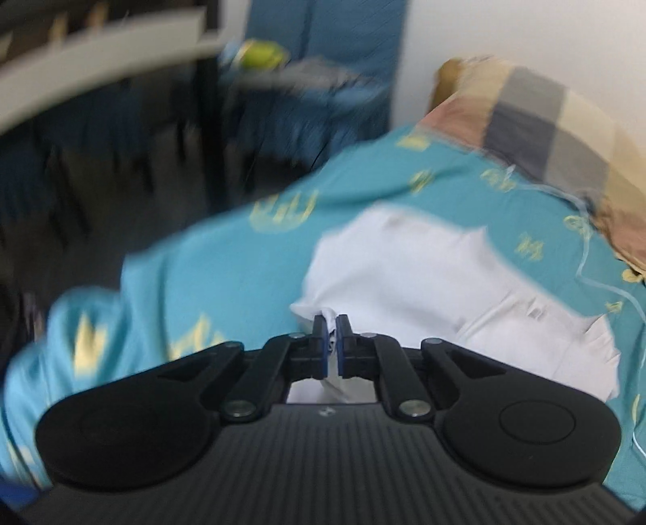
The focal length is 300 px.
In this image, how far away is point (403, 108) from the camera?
103.5 cm

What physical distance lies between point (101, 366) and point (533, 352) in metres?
0.359

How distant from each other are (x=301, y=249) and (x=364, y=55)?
3.129ft

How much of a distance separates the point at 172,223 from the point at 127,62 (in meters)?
0.699

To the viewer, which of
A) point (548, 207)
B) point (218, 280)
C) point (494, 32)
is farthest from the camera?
point (494, 32)

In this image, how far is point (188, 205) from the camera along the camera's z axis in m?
1.054

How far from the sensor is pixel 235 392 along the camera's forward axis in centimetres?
6.2

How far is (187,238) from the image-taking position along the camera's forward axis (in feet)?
1.084

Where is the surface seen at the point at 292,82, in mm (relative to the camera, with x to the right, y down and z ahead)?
(-98, -461, 725)

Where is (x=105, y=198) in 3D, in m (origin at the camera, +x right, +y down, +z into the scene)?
(-0.981, -0.232, 1.041)

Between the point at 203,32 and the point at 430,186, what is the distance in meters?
0.516

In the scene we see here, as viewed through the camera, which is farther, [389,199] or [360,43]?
[360,43]

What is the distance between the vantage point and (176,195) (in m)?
1.090

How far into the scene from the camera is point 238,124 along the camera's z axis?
0.880 metres

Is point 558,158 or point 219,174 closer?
point 558,158

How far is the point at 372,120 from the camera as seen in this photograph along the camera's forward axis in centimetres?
88.3

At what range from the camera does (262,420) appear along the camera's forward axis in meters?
0.053
